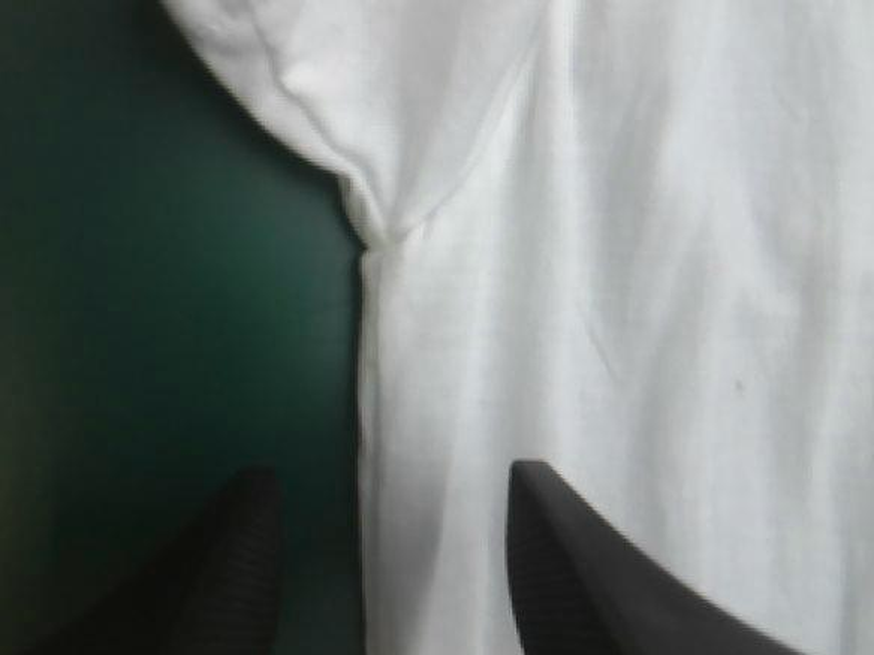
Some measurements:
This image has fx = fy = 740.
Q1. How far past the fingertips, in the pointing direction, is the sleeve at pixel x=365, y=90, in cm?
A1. roughly 5.0 centimetres

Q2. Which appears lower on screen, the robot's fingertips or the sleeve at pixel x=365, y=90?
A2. the robot's fingertips

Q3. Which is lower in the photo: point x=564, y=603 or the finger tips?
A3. point x=564, y=603

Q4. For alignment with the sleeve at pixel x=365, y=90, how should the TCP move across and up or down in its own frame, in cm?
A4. left by 0.6 centimetres; up by 6.3 centimetres

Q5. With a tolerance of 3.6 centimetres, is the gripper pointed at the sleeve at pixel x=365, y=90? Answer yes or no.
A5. no

